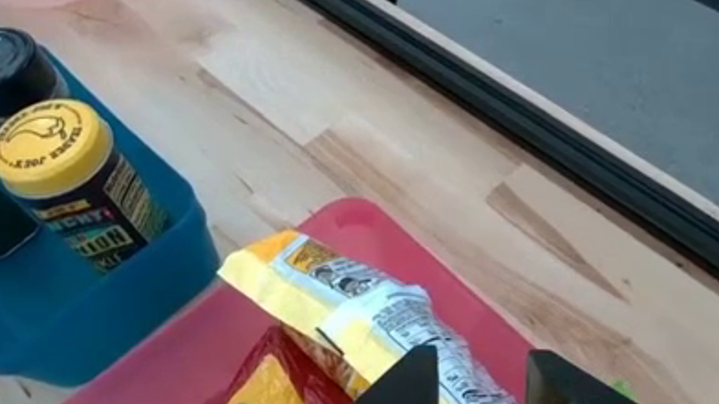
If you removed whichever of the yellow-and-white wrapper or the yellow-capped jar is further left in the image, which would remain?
the yellow-and-white wrapper
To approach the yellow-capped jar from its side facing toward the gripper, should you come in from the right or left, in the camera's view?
right
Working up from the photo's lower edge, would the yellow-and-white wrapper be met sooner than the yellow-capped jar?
yes
